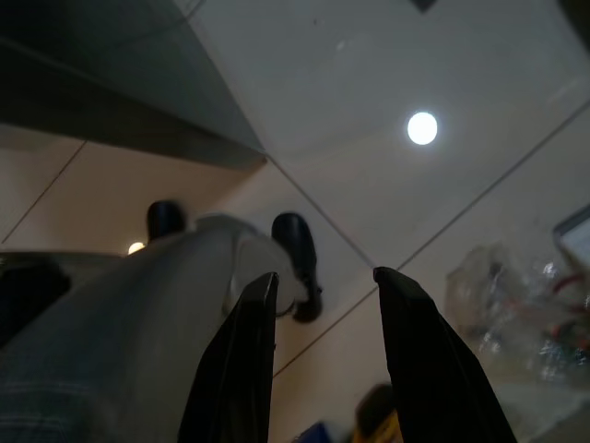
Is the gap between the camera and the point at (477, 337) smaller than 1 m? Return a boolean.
true
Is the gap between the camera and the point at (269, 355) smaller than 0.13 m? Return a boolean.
true
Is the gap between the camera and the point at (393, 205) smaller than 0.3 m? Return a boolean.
false
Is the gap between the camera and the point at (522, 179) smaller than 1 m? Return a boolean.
true
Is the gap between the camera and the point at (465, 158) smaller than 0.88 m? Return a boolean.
true
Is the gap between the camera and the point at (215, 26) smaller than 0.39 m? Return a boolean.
false
